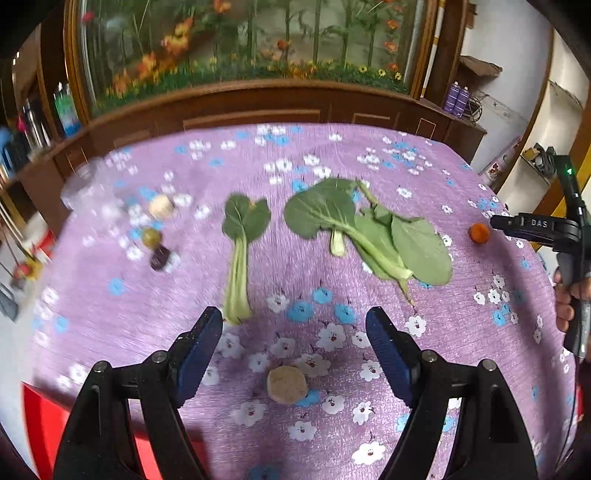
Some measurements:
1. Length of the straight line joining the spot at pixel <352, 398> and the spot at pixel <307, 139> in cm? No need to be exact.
40
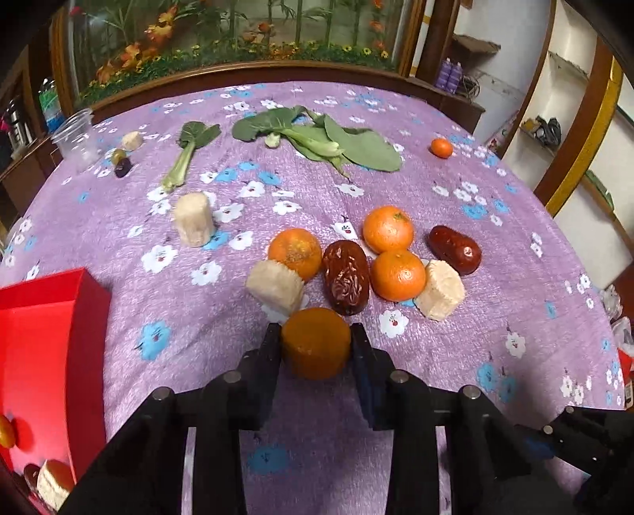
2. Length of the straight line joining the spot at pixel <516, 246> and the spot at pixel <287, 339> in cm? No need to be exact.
27
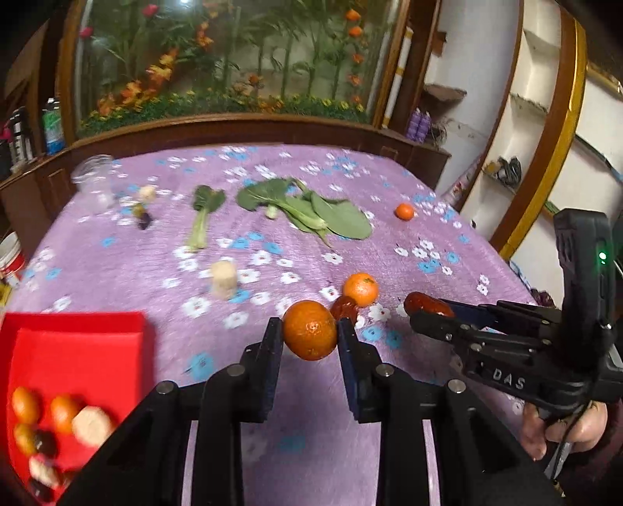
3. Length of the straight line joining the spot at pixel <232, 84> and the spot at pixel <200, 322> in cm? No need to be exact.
123
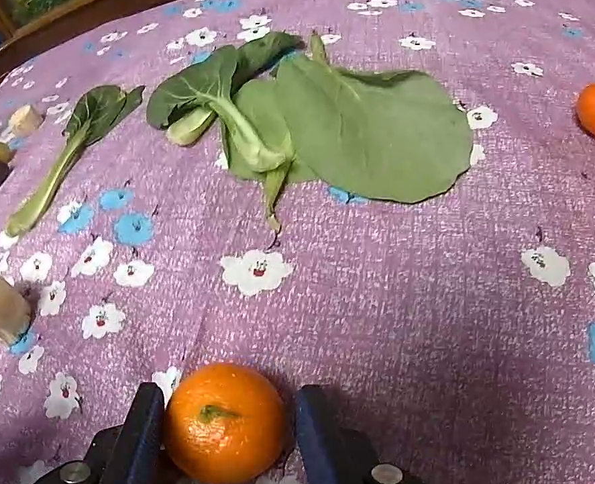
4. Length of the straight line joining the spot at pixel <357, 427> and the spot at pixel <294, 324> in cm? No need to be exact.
4
